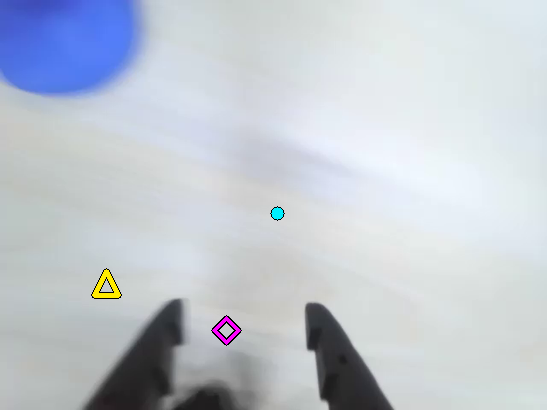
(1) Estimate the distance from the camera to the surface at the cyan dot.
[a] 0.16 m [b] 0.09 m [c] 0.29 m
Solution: [a]
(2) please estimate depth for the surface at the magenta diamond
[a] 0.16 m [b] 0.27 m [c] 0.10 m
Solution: [a]
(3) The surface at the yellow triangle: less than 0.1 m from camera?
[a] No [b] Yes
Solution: [a]
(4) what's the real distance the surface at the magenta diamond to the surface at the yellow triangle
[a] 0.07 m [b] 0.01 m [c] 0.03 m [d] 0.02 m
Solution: [a]
